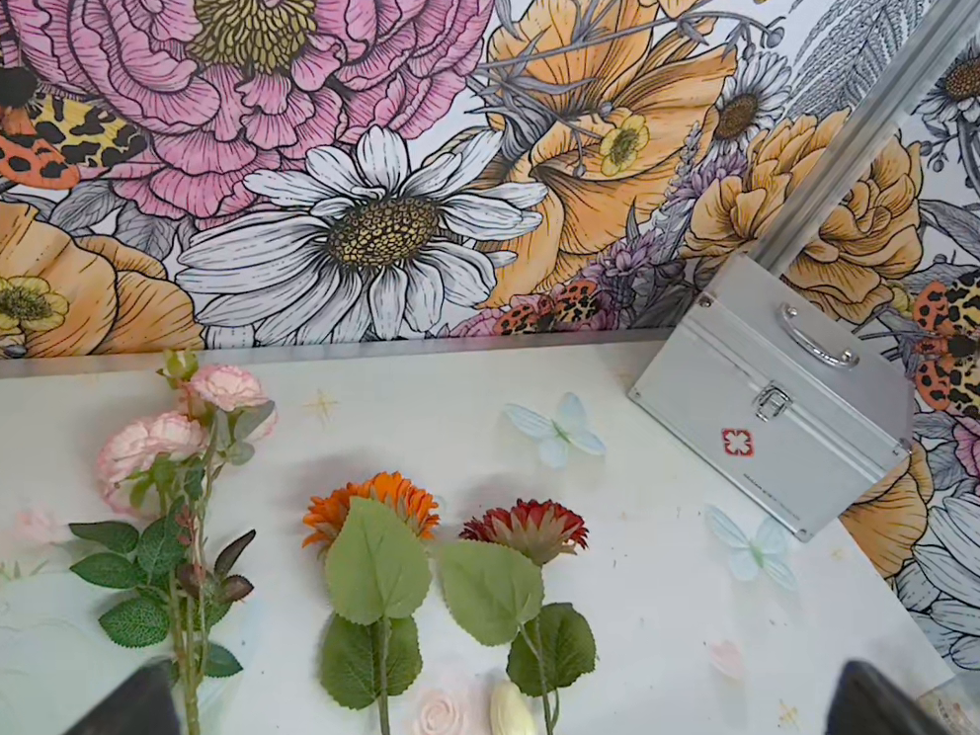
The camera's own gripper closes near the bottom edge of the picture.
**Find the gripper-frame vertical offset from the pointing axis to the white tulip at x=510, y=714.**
Down 0.343 m

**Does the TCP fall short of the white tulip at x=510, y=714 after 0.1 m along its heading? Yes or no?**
Yes

